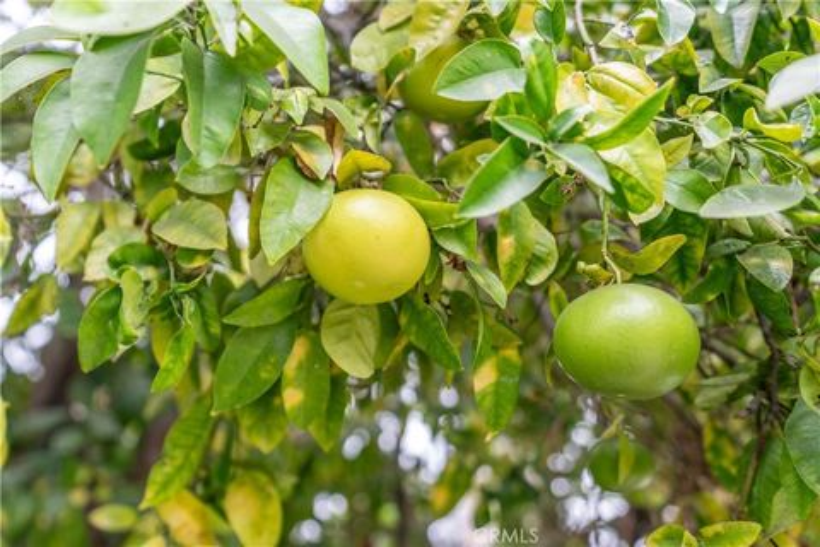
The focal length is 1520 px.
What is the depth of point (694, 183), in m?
1.12
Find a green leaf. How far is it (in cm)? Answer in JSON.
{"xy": [108, 89], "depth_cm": 100.4}
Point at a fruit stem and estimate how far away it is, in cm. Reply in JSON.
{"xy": [607, 238], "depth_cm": 119.5}
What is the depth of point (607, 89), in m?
1.14
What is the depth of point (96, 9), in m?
0.97
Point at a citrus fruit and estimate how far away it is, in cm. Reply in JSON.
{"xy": [368, 247], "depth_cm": 110.8}
